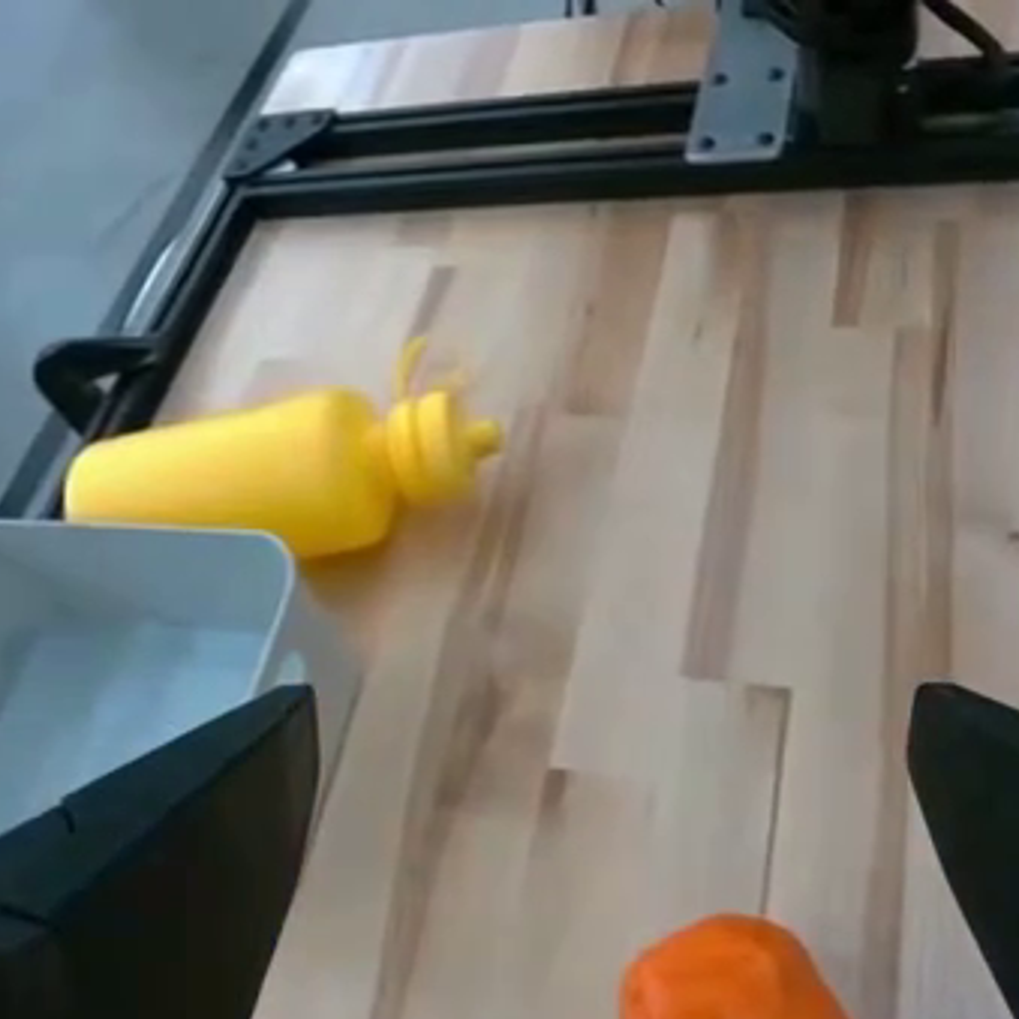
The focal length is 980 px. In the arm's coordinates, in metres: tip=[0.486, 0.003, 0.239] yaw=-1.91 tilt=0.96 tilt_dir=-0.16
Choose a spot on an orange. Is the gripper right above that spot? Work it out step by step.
Orange: pixel (743, 1008)
Where the gripper would land: (747, 997)
Offset right in the image ~ -0.001 m
Offset up in the image ~ -0.003 m
Image right, in the arm's axes = (cos(yaw), sin(yaw)) = (cos(-1.91), sin(-1.91)) = (-0.333, -0.943)
Image up, in the arm's axes = (-sin(yaw), cos(yaw)) = (0.943, -0.333)
Move = offset right * image right + offset up * image up = -0.001 * (-0.333, -0.943) + (-0.003) * (0.943, -0.333) = (-0.002, 0.002) m
New position = tip + move = (0.486, 0.003) + (-0.002, 0.002) = (0.484, 0.005) m
Length of the move = sqrt((-0.002)**2 + 0.002**2) = 0.003 m
Lined up (within 0.02 m)? 0.003 < 0.02, so yes
